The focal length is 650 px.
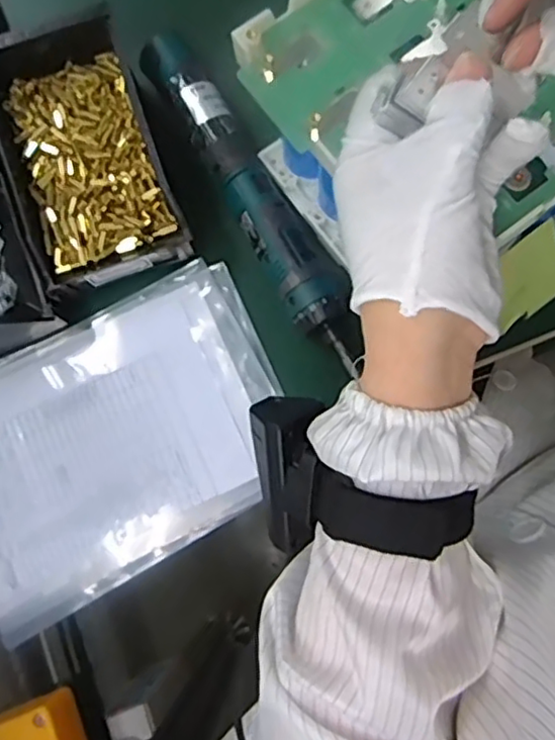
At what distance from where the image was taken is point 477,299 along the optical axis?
0.253 m

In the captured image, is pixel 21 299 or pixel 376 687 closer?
pixel 376 687

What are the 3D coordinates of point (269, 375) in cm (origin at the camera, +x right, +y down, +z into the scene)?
(-0.5, 0.3, 46.4)

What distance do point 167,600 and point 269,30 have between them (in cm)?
96.0

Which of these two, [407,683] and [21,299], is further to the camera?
[21,299]

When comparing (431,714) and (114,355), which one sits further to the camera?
(114,355)

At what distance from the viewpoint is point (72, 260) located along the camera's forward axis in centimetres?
44.4

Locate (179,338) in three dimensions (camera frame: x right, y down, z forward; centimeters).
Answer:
(-7.1, -2.4, 47.4)

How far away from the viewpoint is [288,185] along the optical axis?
1.547 feet

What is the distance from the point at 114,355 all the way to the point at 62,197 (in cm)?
11.7

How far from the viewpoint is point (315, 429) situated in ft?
0.936

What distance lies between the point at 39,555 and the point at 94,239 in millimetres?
218

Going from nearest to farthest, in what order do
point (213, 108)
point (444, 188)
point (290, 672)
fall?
point (444, 188) < point (290, 672) < point (213, 108)

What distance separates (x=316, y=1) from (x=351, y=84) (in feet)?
0.167

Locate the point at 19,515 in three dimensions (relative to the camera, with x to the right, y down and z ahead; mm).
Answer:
(-176, 98, 461)

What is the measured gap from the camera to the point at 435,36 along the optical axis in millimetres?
338

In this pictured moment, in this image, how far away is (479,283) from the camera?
253 mm

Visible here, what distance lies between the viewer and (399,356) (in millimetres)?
253

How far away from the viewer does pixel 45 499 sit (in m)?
0.461

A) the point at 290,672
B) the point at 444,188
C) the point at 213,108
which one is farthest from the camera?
the point at 213,108

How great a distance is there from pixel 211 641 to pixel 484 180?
102.6 cm

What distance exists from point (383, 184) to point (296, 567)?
0.184 meters

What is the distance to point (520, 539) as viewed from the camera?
1.093 ft
